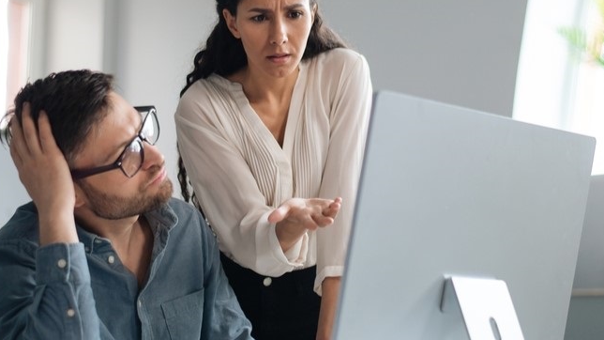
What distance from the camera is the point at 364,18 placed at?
15.4 feet

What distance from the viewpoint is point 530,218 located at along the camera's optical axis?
1371 millimetres

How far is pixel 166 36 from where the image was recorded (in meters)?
5.60

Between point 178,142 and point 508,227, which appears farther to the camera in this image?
point 178,142

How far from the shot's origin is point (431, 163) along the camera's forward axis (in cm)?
122

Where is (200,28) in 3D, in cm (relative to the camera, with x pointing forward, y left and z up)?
(539, 55, 76)

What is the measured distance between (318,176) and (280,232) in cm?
24

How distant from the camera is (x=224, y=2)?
79.6 inches

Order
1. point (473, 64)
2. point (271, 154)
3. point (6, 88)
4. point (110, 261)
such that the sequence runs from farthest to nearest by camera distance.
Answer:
point (6, 88), point (473, 64), point (271, 154), point (110, 261)

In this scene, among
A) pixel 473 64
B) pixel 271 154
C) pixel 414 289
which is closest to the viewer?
pixel 414 289

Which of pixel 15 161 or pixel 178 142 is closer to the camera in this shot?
pixel 15 161

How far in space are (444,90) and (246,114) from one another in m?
2.63

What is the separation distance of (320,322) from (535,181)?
0.57 meters

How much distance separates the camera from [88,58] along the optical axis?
5845 millimetres

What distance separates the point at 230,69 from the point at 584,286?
2577 mm

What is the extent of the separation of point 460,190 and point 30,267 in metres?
0.62

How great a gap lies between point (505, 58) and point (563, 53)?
0.41 metres

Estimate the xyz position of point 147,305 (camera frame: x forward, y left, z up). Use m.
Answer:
(1.52, 0.24, -0.21)

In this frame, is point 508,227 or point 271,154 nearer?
point 508,227

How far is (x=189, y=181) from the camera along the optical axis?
1980 mm

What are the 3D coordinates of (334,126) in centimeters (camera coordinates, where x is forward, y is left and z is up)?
(193, -6, 8)

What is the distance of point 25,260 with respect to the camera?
1.42 metres

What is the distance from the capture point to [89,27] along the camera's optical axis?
5865mm
